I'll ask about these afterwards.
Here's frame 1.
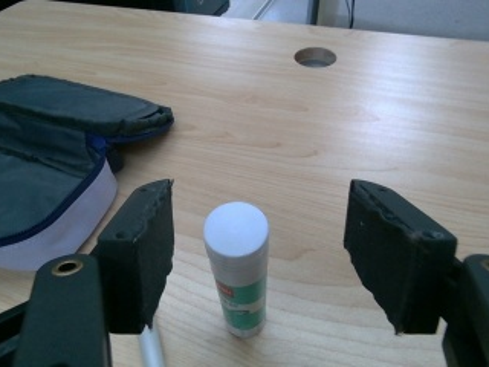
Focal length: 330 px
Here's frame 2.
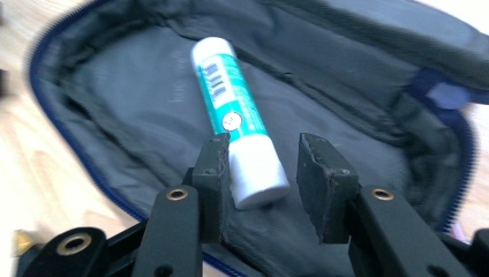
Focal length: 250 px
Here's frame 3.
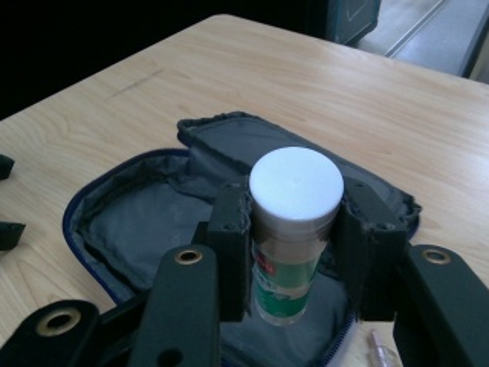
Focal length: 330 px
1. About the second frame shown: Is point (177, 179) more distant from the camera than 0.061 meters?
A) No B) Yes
B) Yes
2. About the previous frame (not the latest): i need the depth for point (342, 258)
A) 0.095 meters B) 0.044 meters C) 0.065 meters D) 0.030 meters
A) 0.095 meters
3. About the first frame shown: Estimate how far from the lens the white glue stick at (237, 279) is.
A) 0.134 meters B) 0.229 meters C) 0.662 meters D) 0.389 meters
A) 0.134 meters
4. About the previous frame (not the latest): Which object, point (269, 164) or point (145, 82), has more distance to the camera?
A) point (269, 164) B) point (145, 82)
B) point (145, 82)
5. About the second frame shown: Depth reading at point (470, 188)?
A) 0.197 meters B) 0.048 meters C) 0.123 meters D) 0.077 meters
C) 0.123 meters
